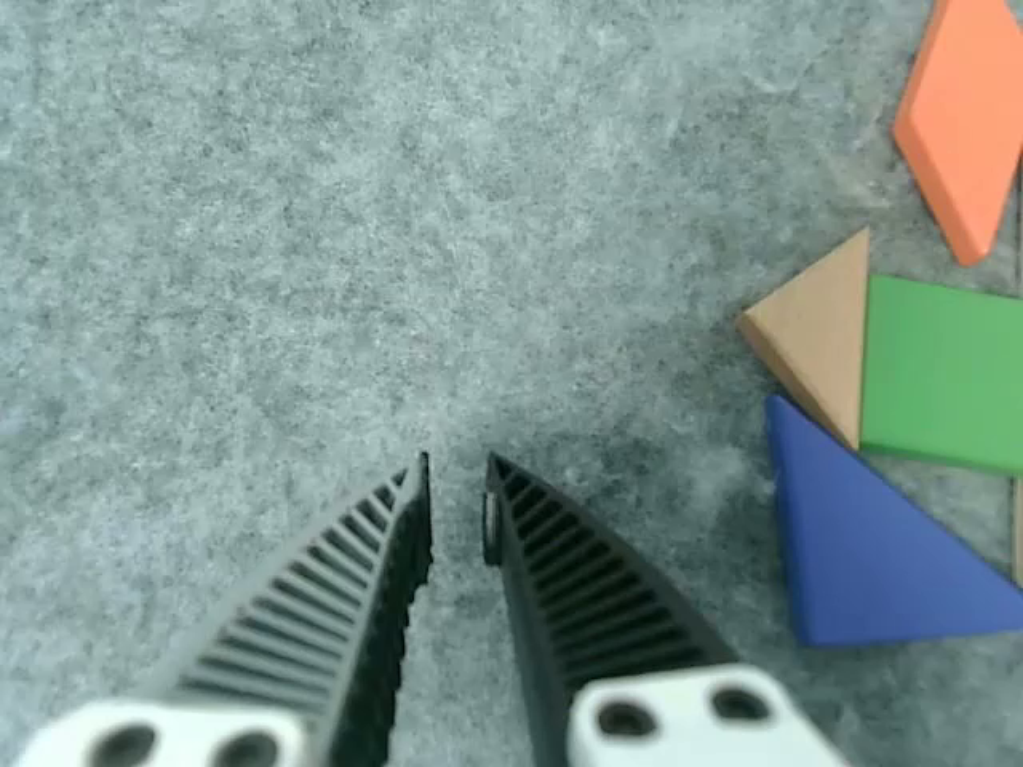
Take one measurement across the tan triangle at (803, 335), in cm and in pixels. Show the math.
True size ~ 2.3 cm
Endpoints: (742, 332), (861, 338)
Apparent size = sqrt((861 - 742)**2 + (338 - 332)**2) = 119 px
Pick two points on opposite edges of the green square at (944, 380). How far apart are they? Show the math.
True size ~ 3.6 cm
Endpoints: (940, 461), (950, 287)
Apparent size = sqrt((950 - 940)**2 + (461 - 287)**2) = 174 px
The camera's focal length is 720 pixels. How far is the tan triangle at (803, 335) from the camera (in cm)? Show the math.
Depth = focal length * true size / apparent size = 720 * 2.3 / 119 = 13.9 cm
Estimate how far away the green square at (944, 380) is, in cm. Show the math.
Depth = focal length * true size / apparent size = 720 * 3.6 / 174 = 14.9 cm
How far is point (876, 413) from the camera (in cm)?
14.2
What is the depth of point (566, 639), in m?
0.086
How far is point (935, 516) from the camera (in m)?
0.148
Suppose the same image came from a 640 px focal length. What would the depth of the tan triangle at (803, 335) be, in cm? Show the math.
Depth = focal length * true size / apparent size = 640 * 2.3 / 119 = 12.4 cm
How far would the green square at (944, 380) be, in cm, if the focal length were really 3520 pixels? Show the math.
Depth = focal length * true size / apparent size = 3520 * 3.6 / 174 = 72.8 cm
